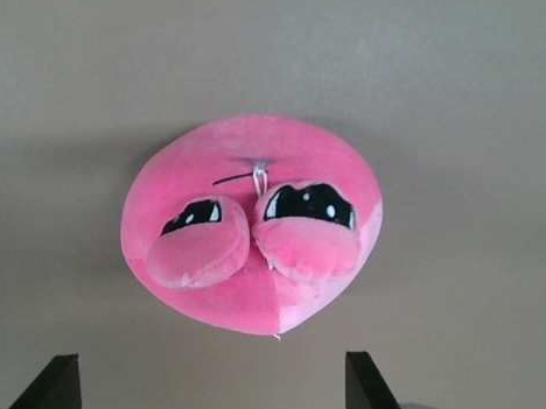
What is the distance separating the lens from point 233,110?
1.226 feet

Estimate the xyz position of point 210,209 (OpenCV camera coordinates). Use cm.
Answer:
(-3.2, 0.2, 22.6)

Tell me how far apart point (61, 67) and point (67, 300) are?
8.33 inches

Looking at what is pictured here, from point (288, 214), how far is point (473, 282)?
267 millimetres

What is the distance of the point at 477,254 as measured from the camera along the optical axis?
411 mm

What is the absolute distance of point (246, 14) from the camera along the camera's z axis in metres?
0.356

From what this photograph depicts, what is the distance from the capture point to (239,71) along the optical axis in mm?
366

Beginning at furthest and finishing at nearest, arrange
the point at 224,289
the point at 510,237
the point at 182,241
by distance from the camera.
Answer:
the point at 510,237 > the point at 224,289 > the point at 182,241

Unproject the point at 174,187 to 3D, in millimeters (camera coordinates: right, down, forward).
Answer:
(-60, -11, 268)

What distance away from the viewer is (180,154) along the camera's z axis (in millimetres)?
291

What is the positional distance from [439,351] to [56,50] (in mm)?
433

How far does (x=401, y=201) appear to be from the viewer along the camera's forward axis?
1.303ft

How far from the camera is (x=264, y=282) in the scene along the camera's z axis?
25.2 cm

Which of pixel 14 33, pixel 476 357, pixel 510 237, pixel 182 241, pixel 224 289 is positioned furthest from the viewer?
pixel 476 357

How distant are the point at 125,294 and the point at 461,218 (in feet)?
1.012

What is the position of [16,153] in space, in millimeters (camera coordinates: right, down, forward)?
(-224, -45, 377)

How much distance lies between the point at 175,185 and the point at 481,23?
0.904 feet

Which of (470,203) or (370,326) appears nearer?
(470,203)

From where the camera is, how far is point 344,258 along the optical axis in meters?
0.219

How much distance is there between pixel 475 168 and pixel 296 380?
9.97 inches

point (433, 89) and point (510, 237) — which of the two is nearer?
point (433, 89)

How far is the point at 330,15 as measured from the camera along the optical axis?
35.8 cm

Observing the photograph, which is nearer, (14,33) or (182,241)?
(182,241)
